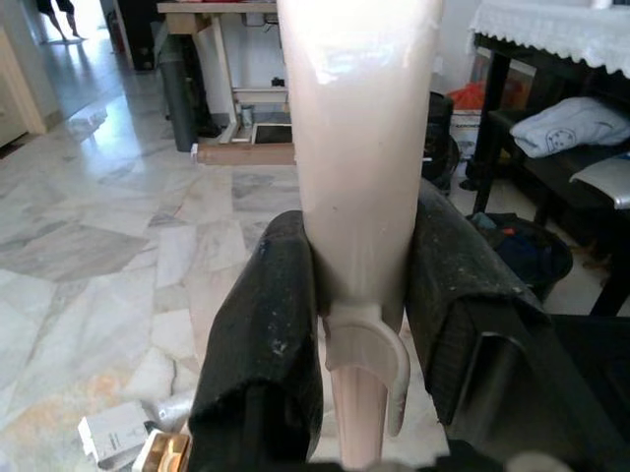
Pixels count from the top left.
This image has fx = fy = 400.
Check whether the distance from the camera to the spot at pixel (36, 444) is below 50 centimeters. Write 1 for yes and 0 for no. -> 0
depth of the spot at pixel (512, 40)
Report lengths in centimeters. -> 127.7 centimeters.
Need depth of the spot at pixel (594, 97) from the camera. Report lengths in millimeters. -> 1015 millimeters.
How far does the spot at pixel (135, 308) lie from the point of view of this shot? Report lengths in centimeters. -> 116.5 centimeters.
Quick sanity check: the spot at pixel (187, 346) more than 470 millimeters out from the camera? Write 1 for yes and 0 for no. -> 1
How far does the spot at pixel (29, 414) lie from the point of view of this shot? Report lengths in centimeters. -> 90.1 centimeters.
